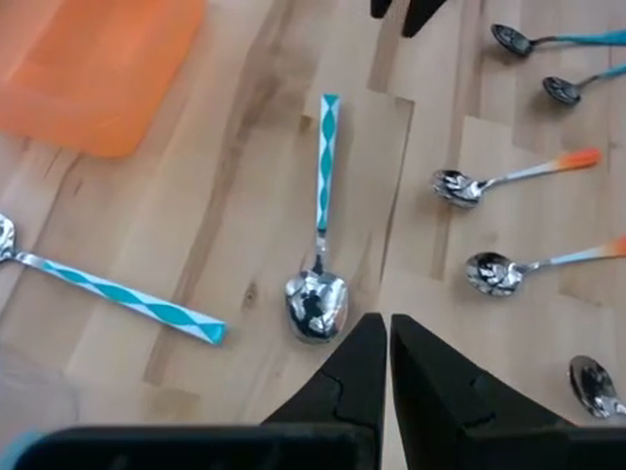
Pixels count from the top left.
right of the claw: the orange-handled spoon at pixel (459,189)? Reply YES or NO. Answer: YES
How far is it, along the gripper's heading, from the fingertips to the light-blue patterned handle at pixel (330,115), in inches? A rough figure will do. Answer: around 11in
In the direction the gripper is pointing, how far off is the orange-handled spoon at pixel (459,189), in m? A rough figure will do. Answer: around 0.23m
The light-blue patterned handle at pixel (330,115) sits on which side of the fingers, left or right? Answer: left
